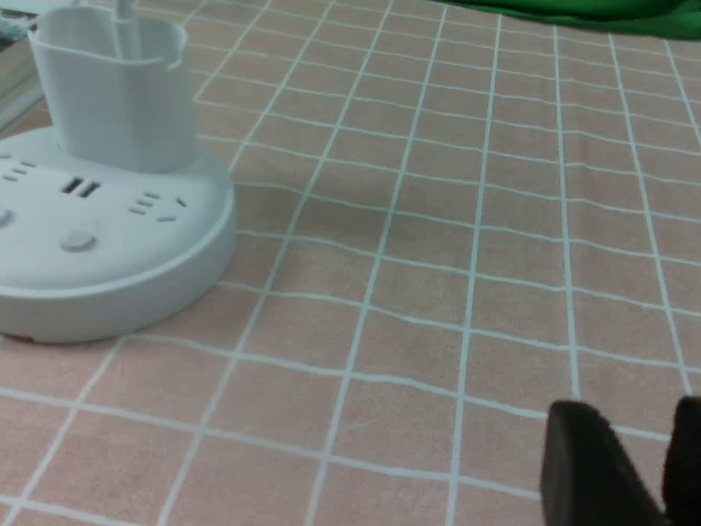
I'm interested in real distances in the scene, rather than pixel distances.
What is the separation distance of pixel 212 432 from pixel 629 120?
0.358 m

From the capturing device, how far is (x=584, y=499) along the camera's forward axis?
86mm

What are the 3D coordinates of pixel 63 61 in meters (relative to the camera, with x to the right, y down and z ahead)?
(-0.120, -0.085, 0.285)

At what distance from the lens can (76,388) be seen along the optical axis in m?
0.259

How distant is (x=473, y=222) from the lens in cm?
35.5

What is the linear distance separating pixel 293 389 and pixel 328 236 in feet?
0.320

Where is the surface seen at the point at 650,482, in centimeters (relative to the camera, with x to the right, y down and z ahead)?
(11.2, 8.2, 24.3)

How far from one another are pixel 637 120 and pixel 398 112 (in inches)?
6.65

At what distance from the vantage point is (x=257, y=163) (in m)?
0.380

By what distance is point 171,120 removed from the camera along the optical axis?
0.305 metres

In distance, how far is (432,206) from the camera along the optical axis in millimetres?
363

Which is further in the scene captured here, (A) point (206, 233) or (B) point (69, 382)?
(A) point (206, 233)

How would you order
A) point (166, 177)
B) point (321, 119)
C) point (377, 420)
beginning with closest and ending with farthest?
1. point (377, 420)
2. point (166, 177)
3. point (321, 119)

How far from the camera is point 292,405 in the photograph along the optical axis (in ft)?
0.848

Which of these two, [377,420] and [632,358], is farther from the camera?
[632,358]

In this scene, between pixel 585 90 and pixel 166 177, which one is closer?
pixel 166 177

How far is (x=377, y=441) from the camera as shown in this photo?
24.8 cm

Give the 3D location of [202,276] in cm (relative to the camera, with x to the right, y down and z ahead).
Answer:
(-6.5, 0.6, 29.3)

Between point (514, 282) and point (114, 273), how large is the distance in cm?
18.2

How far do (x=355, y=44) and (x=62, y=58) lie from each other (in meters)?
0.272

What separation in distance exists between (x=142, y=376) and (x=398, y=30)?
14.90 inches

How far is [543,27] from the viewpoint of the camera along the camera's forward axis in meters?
0.565

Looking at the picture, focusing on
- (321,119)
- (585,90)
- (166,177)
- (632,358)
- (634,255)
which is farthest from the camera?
(585,90)
